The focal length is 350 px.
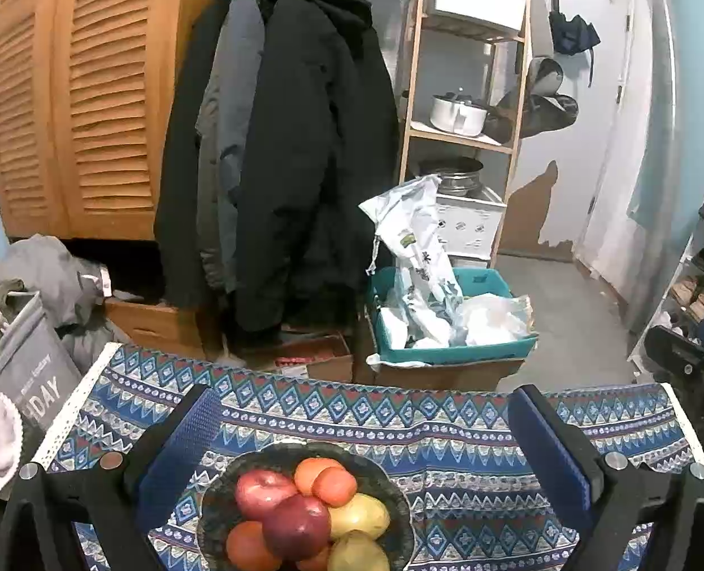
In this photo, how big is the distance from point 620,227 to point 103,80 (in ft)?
7.297

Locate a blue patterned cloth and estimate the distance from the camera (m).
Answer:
(449, 447), 0.425 m

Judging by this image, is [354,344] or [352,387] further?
[354,344]

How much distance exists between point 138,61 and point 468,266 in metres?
0.959

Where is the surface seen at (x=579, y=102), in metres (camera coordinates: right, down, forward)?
(1.153, -0.942, 1.305)

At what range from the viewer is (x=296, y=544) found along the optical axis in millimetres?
259

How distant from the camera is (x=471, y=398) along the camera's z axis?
0.501m

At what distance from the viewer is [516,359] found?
69.4cm

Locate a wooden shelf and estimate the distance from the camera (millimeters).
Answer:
[461,139], 768 millimeters

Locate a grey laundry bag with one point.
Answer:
(26, 363)

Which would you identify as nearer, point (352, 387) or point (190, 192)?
point (352, 387)

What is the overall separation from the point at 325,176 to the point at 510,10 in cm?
59.4

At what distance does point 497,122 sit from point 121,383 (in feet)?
3.581

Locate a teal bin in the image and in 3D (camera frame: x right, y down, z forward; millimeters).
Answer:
(449, 351), at (188, 129, 645)

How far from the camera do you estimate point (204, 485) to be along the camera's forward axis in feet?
1.230

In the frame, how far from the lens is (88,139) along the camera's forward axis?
1.902ft

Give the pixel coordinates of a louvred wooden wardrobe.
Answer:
(83, 75)

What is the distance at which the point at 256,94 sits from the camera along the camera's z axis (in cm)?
51.5

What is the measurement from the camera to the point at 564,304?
56.88 inches

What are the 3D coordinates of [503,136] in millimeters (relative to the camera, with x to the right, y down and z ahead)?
(412, -411, 823)

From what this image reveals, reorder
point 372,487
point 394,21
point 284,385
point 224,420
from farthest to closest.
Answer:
1. point 394,21
2. point 284,385
3. point 224,420
4. point 372,487

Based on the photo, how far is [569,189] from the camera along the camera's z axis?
1583 mm
